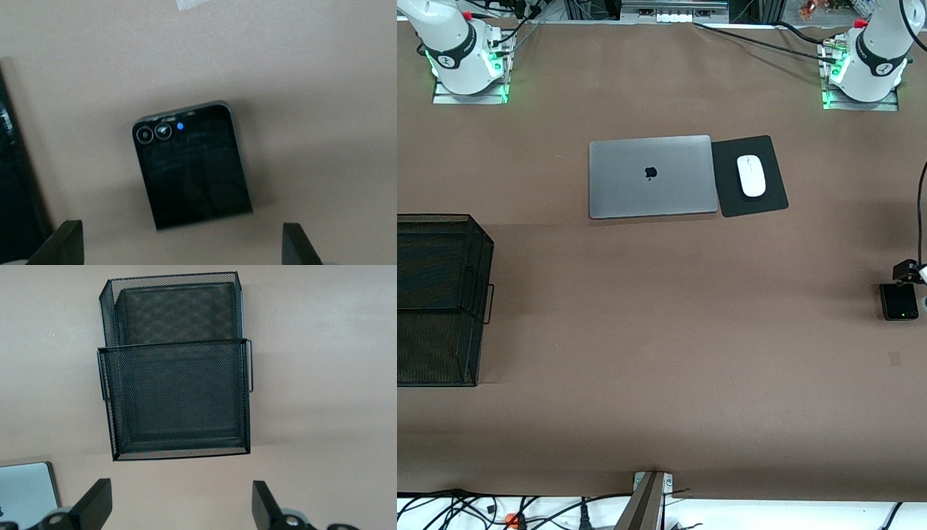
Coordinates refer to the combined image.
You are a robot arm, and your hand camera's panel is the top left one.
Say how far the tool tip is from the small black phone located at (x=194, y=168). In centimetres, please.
7.2 centimetres from the fingertips.

